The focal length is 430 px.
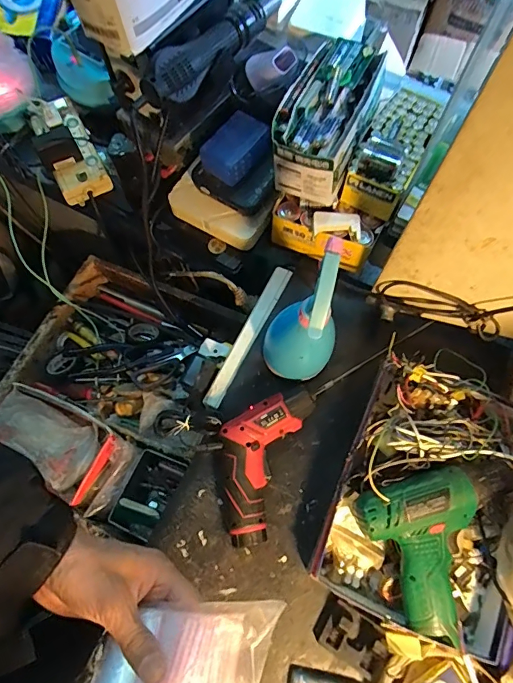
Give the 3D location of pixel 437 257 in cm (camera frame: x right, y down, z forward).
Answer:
(18.4, -8.6, 43.9)

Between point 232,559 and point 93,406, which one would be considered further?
point 93,406

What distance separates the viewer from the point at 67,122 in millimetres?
659

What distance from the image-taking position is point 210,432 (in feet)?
1.724

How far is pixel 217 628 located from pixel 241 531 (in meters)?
0.153

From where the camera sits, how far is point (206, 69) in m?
0.485

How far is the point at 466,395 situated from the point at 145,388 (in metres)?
0.455

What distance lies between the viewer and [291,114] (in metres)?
0.509

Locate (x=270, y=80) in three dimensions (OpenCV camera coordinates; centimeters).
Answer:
(1.8, -33.4, 55.4)

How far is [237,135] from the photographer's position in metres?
0.574

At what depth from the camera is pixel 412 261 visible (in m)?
0.459

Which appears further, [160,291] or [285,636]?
[160,291]

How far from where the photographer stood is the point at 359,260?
0.584 metres

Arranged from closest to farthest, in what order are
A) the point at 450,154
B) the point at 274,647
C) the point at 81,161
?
the point at 450,154, the point at 274,647, the point at 81,161

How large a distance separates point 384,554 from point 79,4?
67.7cm

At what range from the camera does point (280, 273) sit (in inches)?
24.00

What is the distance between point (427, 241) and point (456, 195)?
2.65 inches

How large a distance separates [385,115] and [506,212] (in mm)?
292

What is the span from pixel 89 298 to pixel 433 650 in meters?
0.723

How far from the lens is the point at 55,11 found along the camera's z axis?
0.695 metres

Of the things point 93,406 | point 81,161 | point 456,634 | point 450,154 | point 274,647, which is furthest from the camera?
point 93,406

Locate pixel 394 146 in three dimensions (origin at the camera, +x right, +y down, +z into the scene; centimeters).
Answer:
(16.8, -23.6, 52.5)

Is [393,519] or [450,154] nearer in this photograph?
[450,154]
